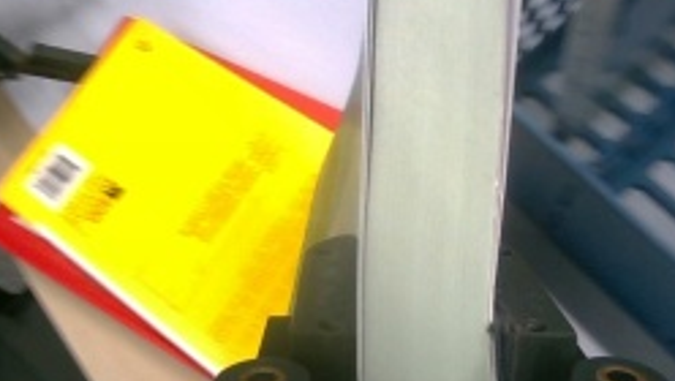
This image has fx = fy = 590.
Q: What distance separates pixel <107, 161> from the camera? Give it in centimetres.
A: Pixel <107, 161> sits about 36 centimetres away.
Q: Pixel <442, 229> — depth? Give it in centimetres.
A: Maybe 7 centimetres.
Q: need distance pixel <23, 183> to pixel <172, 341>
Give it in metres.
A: 0.15 metres
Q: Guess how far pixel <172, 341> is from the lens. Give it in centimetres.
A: I'd say 32 centimetres.
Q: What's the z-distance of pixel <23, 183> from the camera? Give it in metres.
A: About 0.37 metres from the camera.
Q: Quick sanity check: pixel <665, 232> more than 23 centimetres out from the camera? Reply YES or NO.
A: YES
